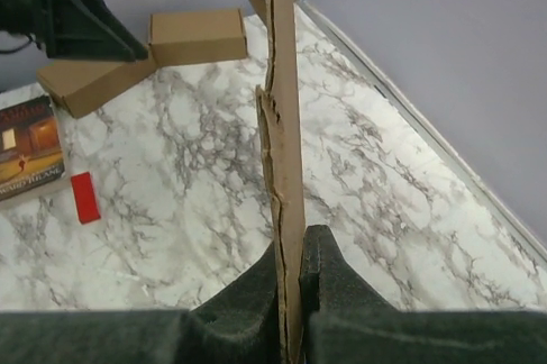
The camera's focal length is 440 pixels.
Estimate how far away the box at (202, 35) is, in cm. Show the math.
Actual span ~ 18.0 cm
Edge pixels: (149, 41), (244, 31)
Span in pixels = sqrt((244 - 149)**2 + (41 - 31)**2) = 96 px
Distance = focal length * actual span / span in pixels = 440 * 18.0 / 96 = 82.5 cm
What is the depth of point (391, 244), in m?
0.685
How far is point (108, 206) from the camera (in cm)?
68.7
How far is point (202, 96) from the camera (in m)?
0.833
